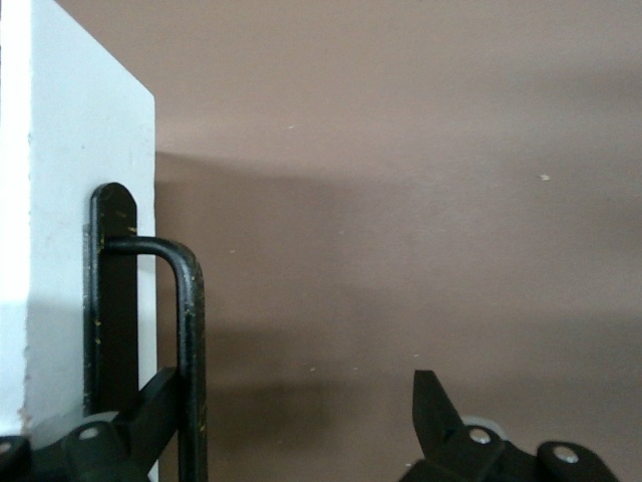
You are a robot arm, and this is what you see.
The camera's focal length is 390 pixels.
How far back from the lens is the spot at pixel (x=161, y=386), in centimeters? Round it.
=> 13 centimeters.
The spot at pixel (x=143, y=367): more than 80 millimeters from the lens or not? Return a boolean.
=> true
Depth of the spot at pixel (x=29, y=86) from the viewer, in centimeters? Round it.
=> Roughly 12 centimeters from the viewpoint.
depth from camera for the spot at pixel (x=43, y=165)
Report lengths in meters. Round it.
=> 0.12 meters from the camera.
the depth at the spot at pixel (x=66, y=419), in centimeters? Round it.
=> Close to 13 centimeters.
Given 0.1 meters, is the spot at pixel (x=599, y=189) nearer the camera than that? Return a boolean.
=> false
